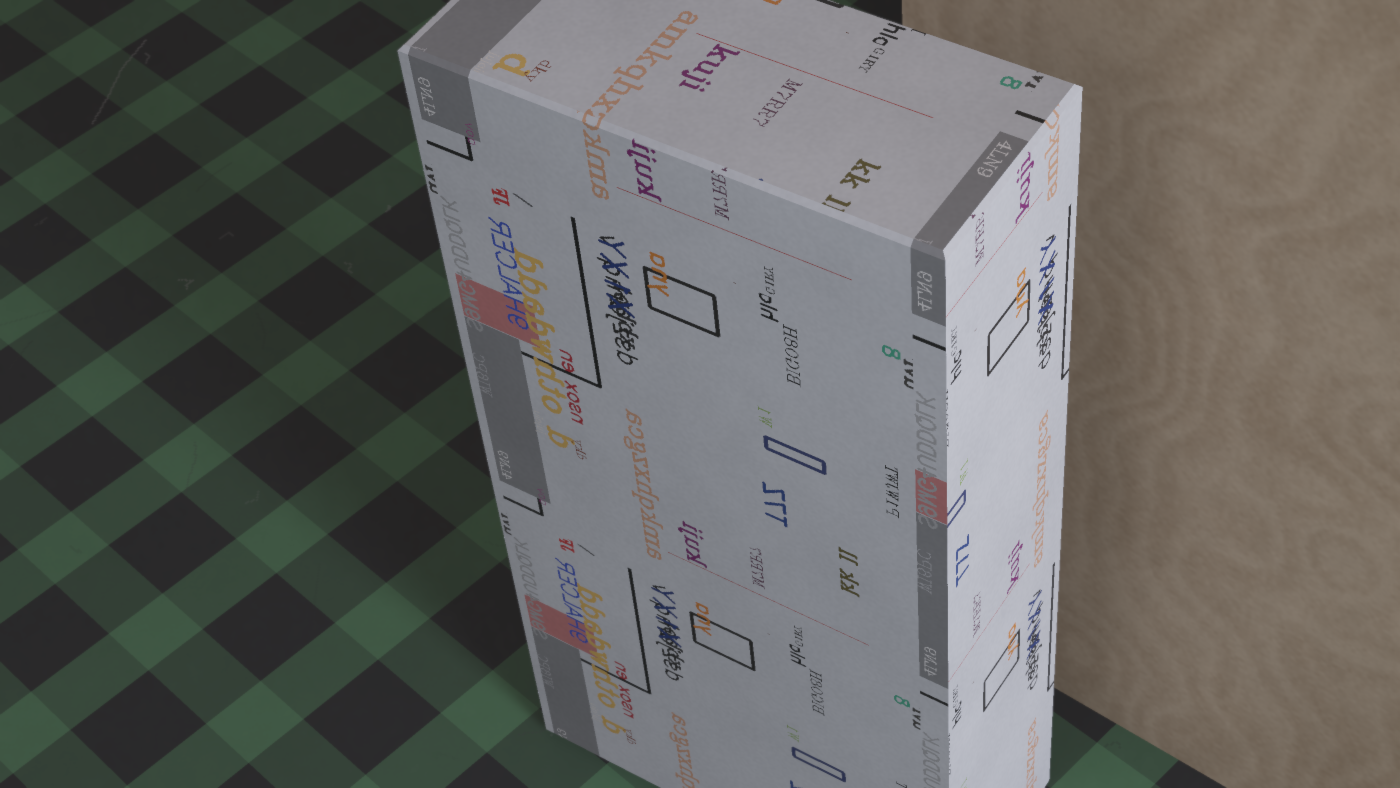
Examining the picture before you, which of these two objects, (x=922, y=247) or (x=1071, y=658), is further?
(x=1071, y=658)

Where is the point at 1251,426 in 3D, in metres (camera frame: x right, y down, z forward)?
(0.083, 0.005, 0.372)

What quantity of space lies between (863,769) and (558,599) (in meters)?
0.061

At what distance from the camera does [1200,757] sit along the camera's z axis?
17.32 inches

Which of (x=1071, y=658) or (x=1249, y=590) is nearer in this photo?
(x=1249, y=590)

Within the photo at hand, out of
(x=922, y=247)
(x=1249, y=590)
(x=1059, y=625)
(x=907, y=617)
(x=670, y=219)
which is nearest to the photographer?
(x=922, y=247)

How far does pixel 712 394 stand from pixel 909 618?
45 mm

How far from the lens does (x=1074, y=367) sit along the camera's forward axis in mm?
392

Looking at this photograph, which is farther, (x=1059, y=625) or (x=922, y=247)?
(x=1059, y=625)

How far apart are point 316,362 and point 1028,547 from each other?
20.3cm

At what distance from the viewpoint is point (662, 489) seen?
1.238 feet

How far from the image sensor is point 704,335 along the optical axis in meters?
0.343

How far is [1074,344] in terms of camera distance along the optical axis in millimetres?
388

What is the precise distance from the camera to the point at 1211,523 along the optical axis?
39.4cm

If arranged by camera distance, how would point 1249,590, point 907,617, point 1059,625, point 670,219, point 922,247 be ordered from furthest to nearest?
point 1059,625, point 1249,590, point 907,617, point 670,219, point 922,247

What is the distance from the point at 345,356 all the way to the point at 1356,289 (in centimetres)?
25.4

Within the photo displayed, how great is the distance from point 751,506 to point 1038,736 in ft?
0.292

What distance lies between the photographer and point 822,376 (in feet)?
1.095

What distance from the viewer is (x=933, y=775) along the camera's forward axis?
0.390 m

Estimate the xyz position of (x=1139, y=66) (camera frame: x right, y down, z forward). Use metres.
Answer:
(0.061, -0.045, 0.339)

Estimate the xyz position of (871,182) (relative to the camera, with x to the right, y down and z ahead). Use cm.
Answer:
(2.2, -2.7, 31.2)

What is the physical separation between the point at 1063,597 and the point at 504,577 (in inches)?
4.50

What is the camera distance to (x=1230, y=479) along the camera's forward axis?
384 mm
